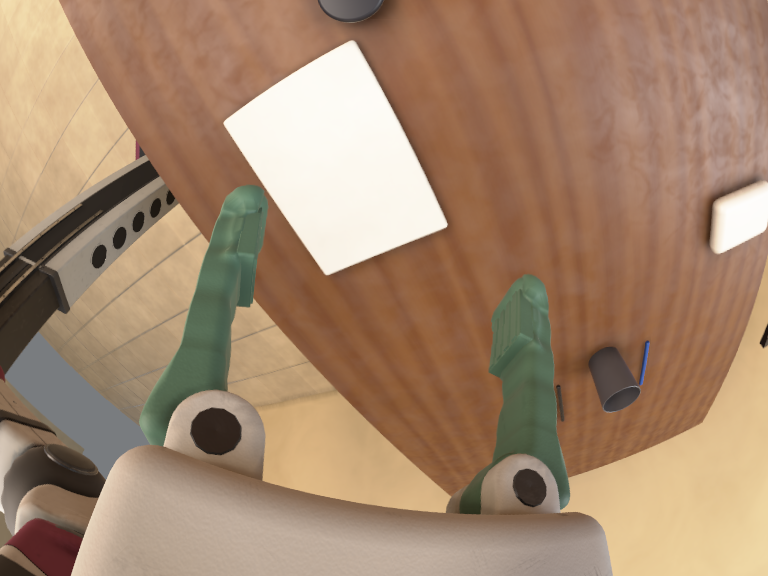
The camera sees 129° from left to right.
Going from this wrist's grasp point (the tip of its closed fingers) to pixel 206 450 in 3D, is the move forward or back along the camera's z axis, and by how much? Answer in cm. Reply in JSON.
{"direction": "back", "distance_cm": 8.8}

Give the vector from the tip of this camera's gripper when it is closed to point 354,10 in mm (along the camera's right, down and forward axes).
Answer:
(-28, -225, 89)

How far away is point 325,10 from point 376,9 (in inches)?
1.74

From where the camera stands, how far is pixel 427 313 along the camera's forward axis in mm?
452

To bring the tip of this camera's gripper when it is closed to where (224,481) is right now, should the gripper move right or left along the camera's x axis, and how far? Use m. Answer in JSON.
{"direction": "left", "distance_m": 0.024}

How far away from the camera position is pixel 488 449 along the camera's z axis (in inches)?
27.25

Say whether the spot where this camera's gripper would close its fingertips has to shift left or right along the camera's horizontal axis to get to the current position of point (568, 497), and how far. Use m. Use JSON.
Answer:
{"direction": "right", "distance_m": 0.042}

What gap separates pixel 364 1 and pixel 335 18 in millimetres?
30

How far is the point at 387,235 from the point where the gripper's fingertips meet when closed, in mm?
245

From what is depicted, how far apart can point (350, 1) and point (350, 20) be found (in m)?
0.018

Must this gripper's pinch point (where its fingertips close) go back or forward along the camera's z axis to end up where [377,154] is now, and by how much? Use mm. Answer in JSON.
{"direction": "forward", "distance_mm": 186}

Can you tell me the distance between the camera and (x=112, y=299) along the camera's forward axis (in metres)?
1.672

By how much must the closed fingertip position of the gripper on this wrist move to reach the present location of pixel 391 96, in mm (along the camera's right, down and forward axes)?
(5, -171, 156)

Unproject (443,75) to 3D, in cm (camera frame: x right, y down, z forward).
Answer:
(5.6, -20.0, 27.5)

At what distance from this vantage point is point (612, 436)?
0.677 metres

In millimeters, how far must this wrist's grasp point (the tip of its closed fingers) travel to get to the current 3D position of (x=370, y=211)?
236

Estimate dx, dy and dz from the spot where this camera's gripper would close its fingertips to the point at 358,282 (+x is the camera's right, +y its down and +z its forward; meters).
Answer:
(-0.035, 0.005, 0.292)

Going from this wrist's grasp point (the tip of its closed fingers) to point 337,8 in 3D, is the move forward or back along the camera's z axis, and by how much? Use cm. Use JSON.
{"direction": "forward", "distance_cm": 8.8}

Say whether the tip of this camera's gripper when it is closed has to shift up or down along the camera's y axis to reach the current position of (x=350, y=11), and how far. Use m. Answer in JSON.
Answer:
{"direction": "up", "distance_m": 0.225}

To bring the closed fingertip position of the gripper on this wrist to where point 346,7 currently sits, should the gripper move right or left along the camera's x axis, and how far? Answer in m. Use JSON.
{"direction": "left", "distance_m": 0.035}
